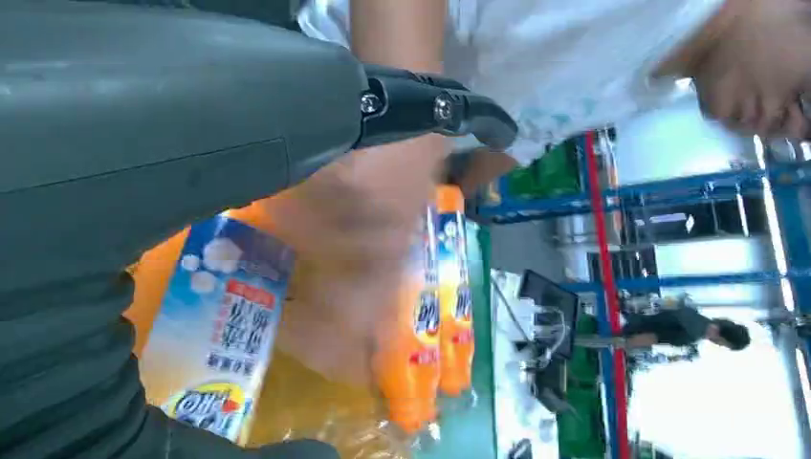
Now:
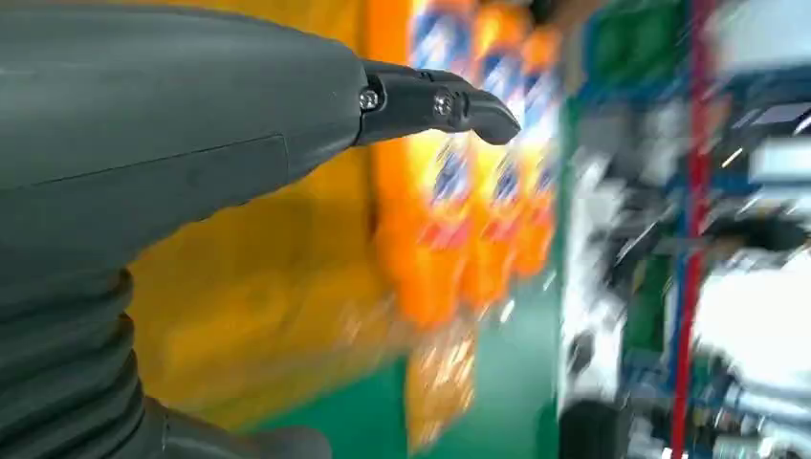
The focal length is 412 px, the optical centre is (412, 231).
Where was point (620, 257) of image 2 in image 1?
[542, 359]
